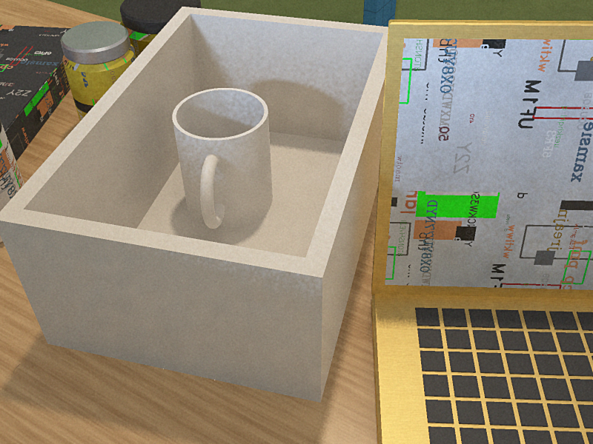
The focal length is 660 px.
**Quick one: point (148, 274) or the mug at (224, 156), which is farther out from the camera? Reply in plain English.**
the mug at (224, 156)

**Point (118, 7) is how far from the camera in centimeters? Reply in plain English.**
Somewhere near 231.2 cm.

**Depth reading at point (469, 16) in centimeters? Reply in plain English.**
Its depth is about 221.2 cm.

**As seen in the photo, which lies farther from the camera: point (4, 67) or point (128, 286)? Reply in plain English.**
It would be point (4, 67).

